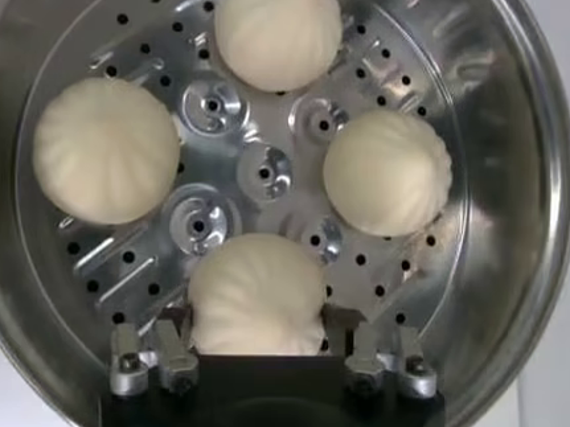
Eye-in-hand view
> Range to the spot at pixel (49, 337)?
8.0 inches
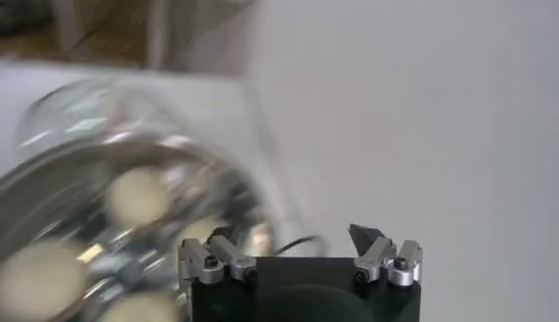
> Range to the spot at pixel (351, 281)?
5.8 inches
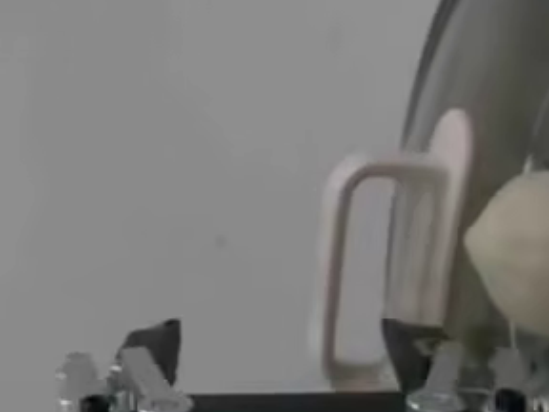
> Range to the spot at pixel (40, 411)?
22.1 inches
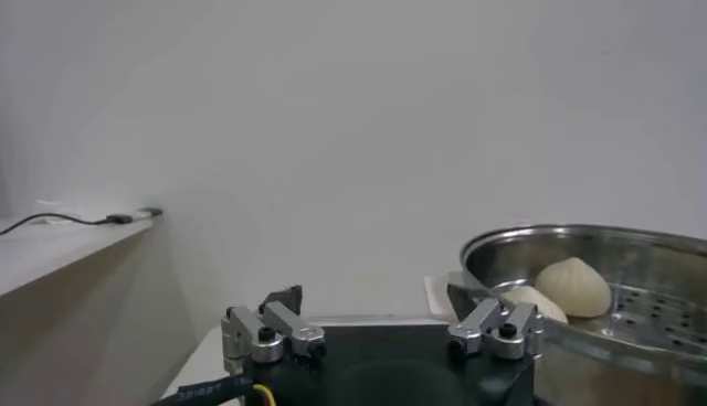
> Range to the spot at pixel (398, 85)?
23.6 inches
